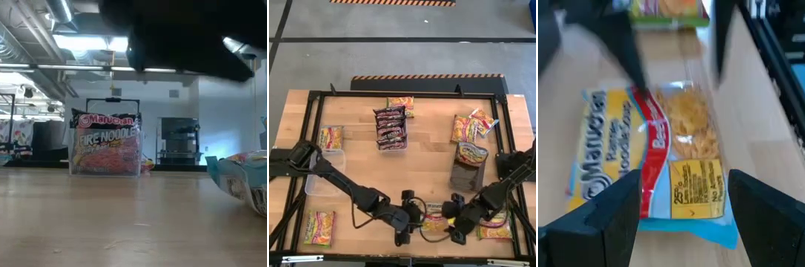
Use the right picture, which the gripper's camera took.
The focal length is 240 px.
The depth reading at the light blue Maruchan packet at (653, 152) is 17.6 cm.
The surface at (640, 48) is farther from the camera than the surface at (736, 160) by 7.7 cm.
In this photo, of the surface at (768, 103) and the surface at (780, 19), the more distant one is the surface at (780, 19).
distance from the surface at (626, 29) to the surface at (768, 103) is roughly 16.2 cm
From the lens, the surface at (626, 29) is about 16.8 cm away.
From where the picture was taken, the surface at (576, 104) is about 23.9 cm away.
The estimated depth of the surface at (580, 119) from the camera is 23.0 cm.
